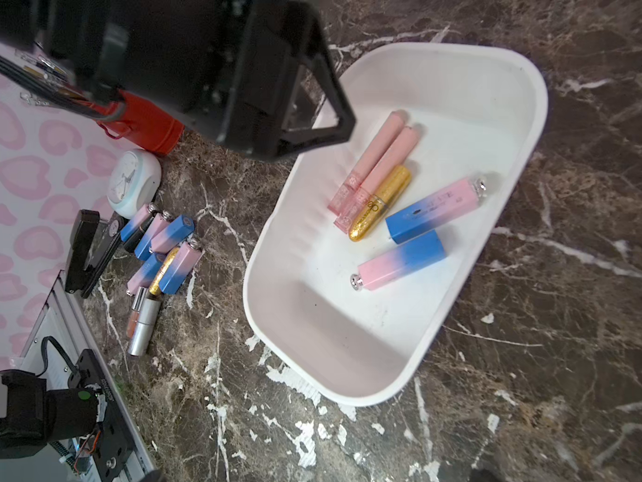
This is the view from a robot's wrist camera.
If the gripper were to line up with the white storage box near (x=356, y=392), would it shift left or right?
Right.
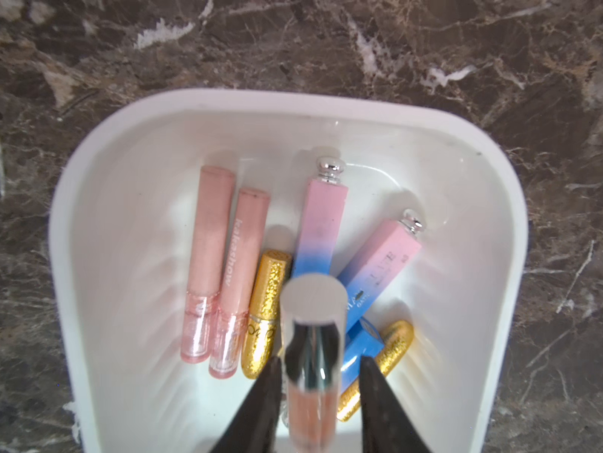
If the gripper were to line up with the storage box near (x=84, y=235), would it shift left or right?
Left.
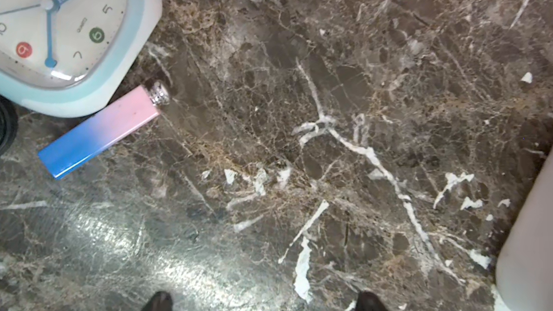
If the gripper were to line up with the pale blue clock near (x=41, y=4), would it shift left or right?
Left.
